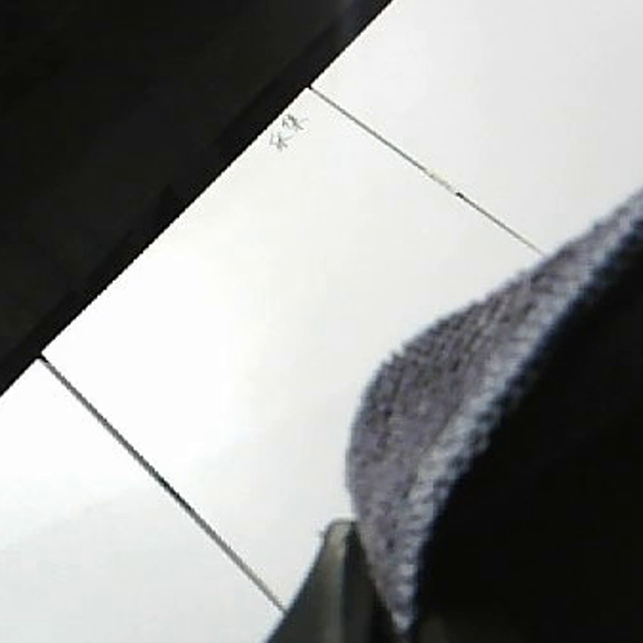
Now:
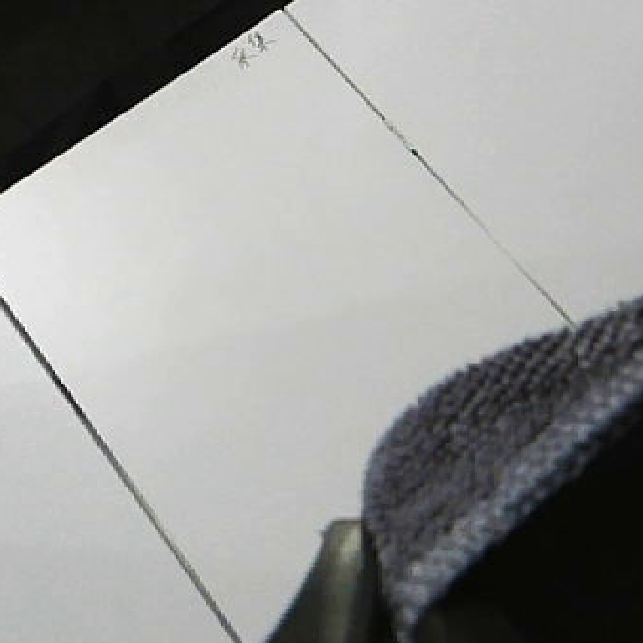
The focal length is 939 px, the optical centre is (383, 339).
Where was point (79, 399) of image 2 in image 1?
[183, 494]
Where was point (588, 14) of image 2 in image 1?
[605, 27]
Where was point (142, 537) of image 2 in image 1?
[265, 617]
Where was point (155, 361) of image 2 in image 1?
[248, 444]
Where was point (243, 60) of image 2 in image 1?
[280, 142]
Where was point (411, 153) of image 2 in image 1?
[456, 197]
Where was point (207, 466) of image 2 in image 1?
[314, 537]
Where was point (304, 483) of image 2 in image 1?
hidden
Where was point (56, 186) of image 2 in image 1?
[129, 296]
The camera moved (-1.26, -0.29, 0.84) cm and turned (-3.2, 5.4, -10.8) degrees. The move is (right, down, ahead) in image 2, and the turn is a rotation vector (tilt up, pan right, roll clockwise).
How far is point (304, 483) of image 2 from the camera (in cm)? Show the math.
In image 1: hidden, so can't triangulate
Depth by eye: about 81.2 cm
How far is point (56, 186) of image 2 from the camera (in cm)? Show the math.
In image 1: (129, 296)
Lens distortion: small
Without the rotation = (129, 296) rotated by (3.2, -5.4, 10.8) degrees = (48, 184)
Shift in x = 48 - 56 = -8 px, too small to triangulate
Depth by eye: about 91.9 cm
